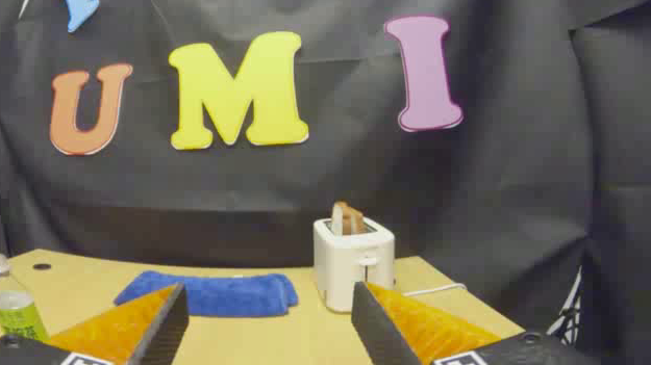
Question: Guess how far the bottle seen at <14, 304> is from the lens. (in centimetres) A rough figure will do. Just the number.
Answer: 21

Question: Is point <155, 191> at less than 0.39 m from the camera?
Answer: no

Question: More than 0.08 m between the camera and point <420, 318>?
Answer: yes

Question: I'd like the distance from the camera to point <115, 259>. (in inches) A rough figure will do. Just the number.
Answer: 32

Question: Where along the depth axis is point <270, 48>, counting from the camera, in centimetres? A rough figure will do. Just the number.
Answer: 74

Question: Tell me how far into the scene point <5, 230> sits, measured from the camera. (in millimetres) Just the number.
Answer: 791

